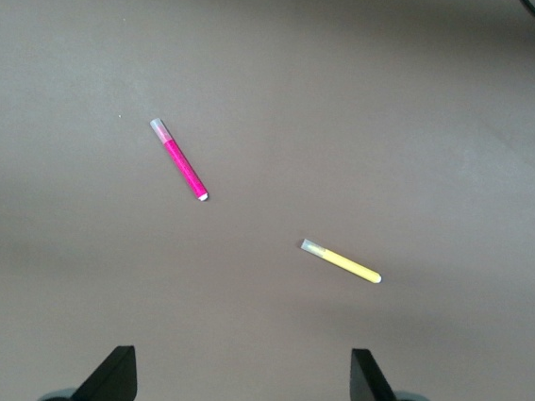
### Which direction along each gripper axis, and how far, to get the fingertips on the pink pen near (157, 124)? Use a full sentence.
To land the fingertips on the pink pen near (157, 124), translate the gripper 5.9 inches to the left, 6.4 inches up and 15.1 inches forward.

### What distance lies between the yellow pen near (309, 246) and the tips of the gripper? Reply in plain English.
Straight-line range from the fingertips to the yellow pen near (309, 246): 15.7 inches.

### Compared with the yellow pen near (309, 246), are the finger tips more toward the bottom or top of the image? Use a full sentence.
The finger tips are nearer the bottom of the image than the yellow pen near (309, 246).

